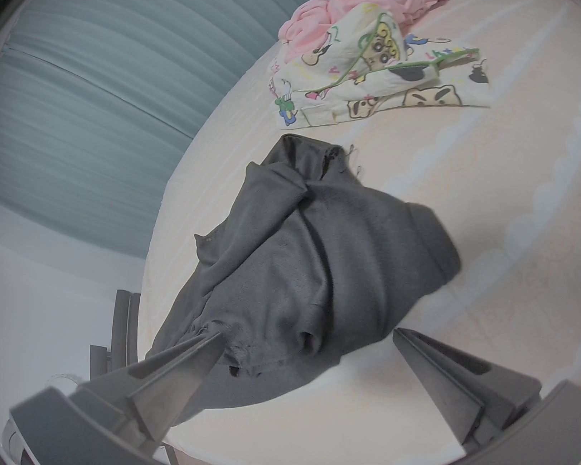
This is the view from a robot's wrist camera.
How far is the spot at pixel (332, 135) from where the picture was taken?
~17.2 cm
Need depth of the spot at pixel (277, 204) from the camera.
~14.1 cm
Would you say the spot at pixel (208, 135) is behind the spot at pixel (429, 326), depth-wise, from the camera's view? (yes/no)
yes
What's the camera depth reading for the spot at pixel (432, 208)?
~9.1 cm
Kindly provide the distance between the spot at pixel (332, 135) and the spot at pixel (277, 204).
~9.7 cm
